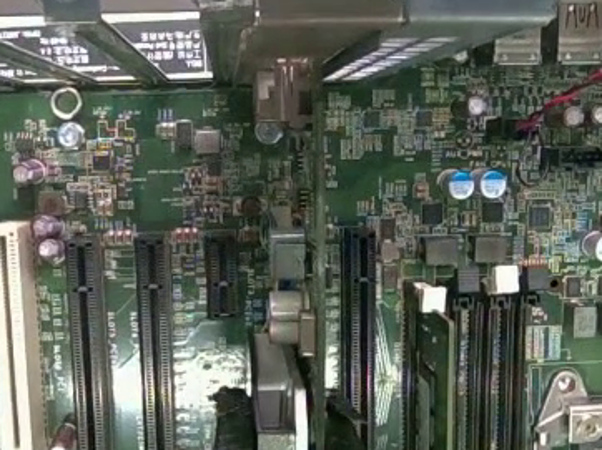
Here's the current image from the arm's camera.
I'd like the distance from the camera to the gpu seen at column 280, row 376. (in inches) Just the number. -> 6
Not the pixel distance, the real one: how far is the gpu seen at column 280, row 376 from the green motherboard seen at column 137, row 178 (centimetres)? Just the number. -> 8
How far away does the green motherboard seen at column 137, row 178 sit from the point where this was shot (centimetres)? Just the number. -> 19
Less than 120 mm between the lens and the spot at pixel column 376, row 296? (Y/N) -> N
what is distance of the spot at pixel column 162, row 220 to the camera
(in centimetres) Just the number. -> 19
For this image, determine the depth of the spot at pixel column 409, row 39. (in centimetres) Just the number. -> 10
